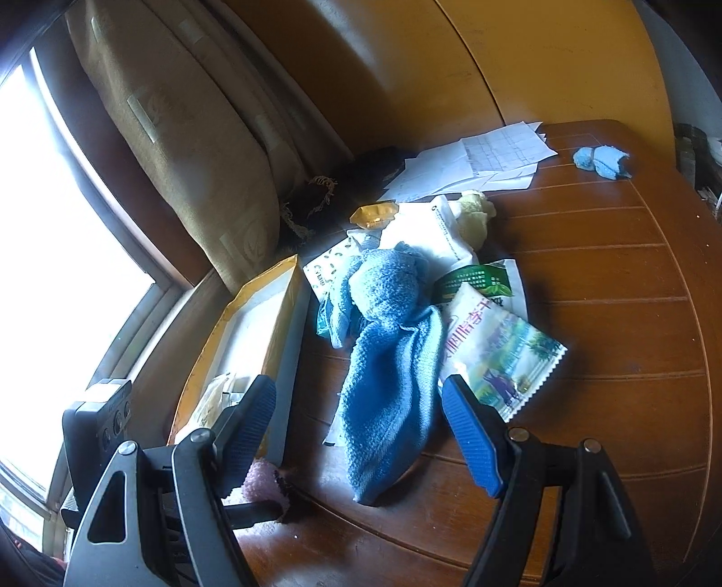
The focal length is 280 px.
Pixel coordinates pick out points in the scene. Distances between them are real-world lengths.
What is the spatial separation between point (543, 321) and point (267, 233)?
468 millimetres

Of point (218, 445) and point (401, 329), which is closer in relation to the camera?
point (218, 445)

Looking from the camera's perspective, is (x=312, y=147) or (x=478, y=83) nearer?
(x=478, y=83)

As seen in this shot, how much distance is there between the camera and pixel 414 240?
0.228 meters

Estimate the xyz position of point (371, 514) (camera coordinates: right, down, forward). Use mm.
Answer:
(8, 140, 147)

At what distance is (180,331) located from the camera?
0.426 m

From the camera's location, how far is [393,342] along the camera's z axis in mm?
183

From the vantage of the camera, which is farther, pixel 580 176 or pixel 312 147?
pixel 312 147

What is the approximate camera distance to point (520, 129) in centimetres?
39.7

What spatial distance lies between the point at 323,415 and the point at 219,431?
163mm

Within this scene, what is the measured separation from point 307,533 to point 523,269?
282 mm

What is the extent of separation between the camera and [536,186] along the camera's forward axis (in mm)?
280

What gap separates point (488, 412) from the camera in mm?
85

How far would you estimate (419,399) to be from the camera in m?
0.163

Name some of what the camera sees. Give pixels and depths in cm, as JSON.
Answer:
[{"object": "blue towel", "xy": [388, 361], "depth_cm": 17.6}]

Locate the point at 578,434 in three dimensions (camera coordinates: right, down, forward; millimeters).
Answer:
(128, 76, 111)

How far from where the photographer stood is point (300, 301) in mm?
327

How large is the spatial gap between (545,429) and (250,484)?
0.666ft
